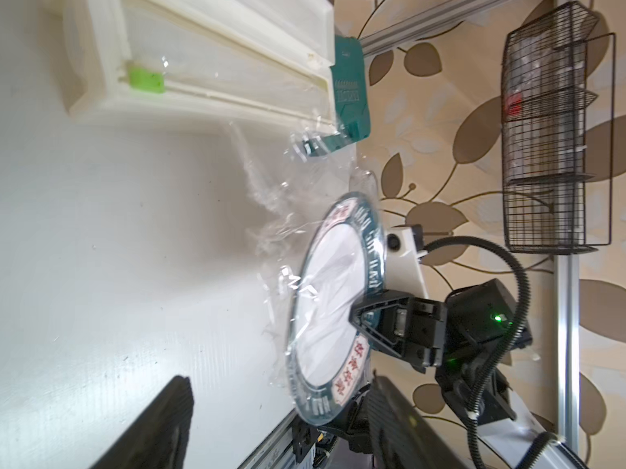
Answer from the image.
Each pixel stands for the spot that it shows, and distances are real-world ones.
Pixel (301,450) and pixel (27,37) sit about 57.8 centimeters from each other.
Checking pixel (27,37) against pixel (377,343), the one with less depth is pixel (27,37).
Pixel (433,102) has a depth from the camera of 69.8 centimeters.
